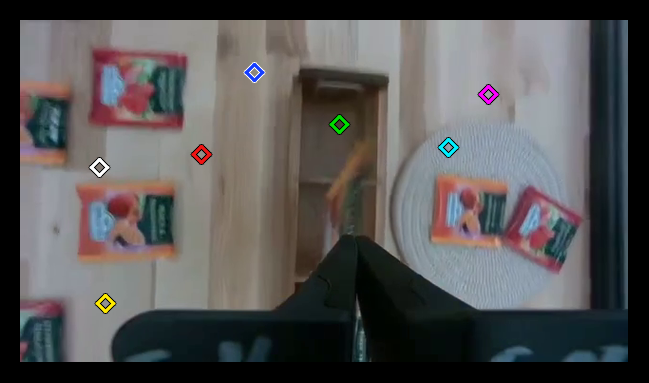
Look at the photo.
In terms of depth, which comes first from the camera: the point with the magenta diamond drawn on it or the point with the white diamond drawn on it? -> The point with the white diamond drawn on it.
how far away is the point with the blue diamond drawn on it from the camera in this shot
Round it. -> 28 centimeters.
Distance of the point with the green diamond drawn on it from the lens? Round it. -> 29 centimeters.
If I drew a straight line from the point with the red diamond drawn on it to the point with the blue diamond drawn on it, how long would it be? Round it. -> 9 centimeters.
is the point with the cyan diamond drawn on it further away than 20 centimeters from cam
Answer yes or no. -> Yes.
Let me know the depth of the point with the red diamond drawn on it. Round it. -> 27 centimeters.
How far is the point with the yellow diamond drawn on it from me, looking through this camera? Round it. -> 26 centimeters.
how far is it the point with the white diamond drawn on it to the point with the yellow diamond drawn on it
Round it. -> 12 centimeters.
